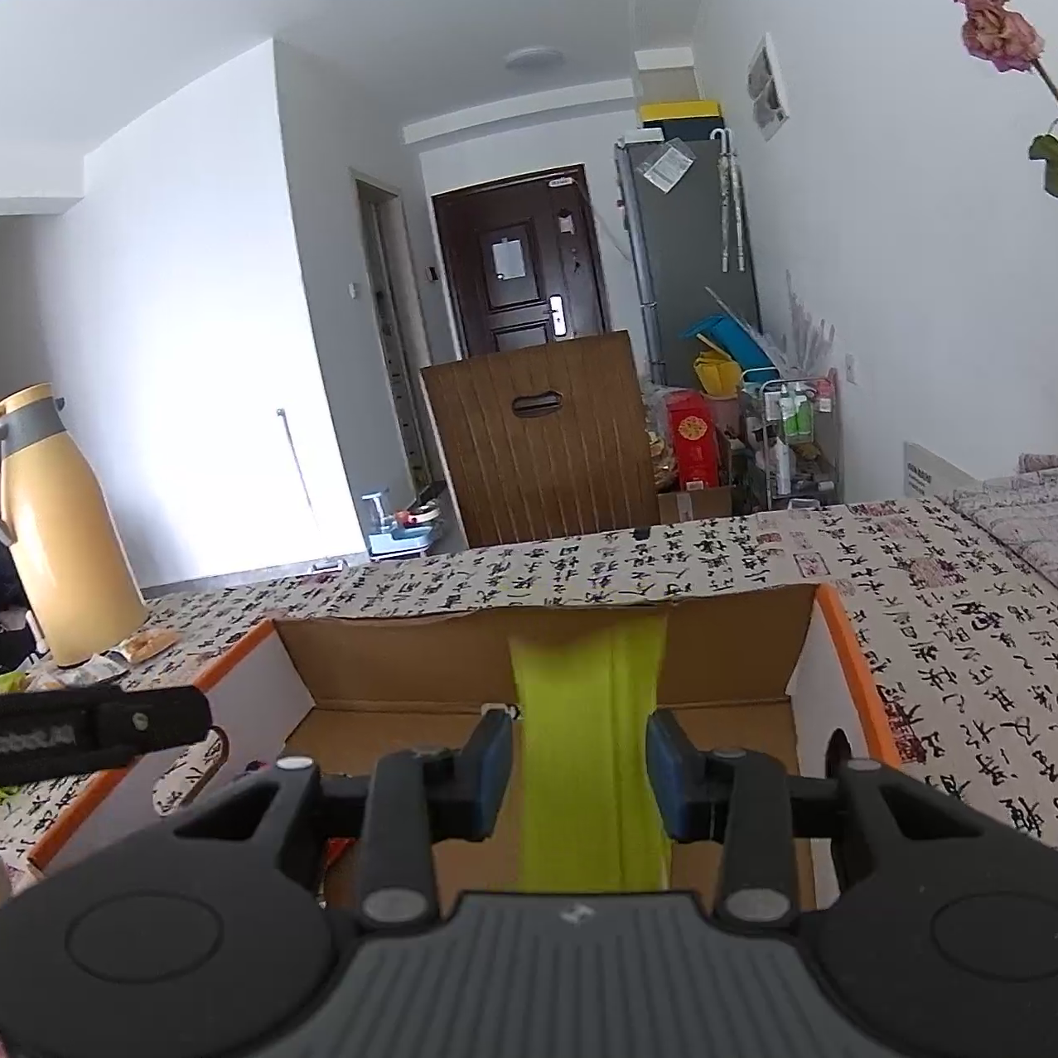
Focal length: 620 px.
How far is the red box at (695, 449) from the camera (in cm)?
186.6
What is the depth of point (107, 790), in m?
0.210
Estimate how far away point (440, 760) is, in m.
0.097
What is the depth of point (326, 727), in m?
0.352
